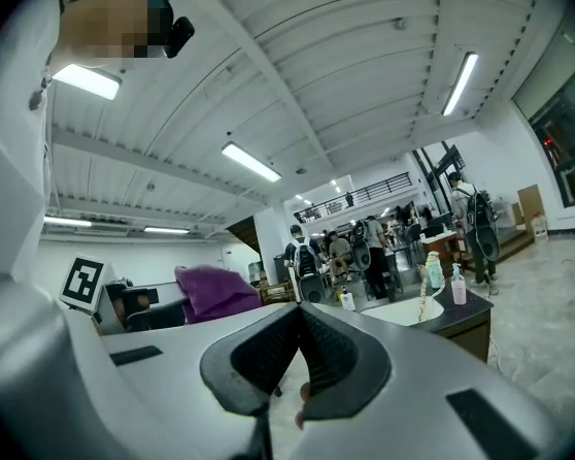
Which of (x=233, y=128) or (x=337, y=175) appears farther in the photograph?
(x=337, y=175)

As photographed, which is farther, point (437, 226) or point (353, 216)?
point (353, 216)

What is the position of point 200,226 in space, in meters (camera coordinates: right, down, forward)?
(-2.561, -0.097, 4.307)

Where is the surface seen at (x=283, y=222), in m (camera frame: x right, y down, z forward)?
(-0.088, -0.185, 3.731)

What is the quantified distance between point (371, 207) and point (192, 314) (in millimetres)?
5133

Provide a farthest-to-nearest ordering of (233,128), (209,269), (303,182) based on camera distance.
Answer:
1. (303,182)
2. (233,128)
3. (209,269)

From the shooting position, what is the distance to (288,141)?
2197 mm

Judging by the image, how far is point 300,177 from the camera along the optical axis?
3.414 meters

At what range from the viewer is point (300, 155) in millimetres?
2593

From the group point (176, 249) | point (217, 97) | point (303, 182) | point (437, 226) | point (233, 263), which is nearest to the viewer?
point (217, 97)

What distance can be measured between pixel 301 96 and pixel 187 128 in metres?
1.380

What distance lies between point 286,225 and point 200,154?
2.385m

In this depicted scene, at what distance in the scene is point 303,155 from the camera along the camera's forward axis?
2.610 metres

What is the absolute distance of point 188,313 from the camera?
18.9 cm

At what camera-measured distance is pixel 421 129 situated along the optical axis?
210.8cm

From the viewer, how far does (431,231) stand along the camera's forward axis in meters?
2.333

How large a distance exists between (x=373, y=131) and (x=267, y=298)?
4183mm

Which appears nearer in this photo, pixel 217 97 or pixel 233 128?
pixel 217 97

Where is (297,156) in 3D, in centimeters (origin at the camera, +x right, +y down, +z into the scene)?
(16.3, -131.2, 260.8)

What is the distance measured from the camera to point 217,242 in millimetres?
5210

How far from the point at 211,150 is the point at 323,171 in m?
2.309

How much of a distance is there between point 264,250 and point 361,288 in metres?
2.525

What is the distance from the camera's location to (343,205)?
14.336ft
